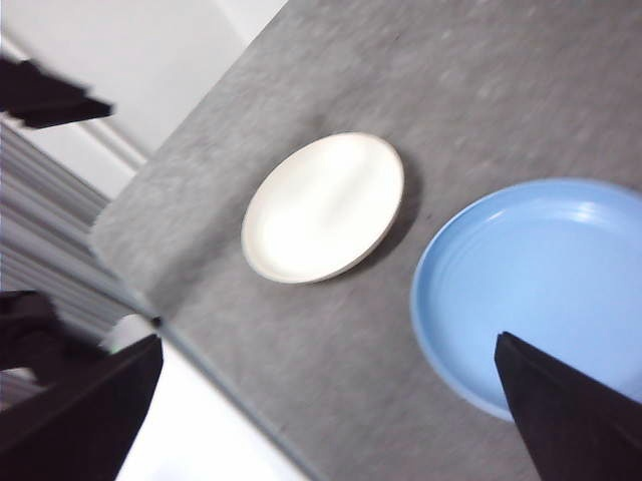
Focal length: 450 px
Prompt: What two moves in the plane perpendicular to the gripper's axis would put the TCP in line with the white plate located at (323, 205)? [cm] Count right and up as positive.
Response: (-1, -8)

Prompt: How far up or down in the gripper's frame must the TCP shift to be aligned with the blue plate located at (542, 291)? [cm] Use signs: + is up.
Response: -9

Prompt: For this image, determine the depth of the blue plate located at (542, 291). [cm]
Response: 35

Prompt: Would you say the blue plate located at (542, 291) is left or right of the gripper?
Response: right

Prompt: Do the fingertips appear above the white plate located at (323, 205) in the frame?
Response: no

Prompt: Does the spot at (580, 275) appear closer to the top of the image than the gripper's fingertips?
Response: yes

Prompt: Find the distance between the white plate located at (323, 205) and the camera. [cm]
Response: 52

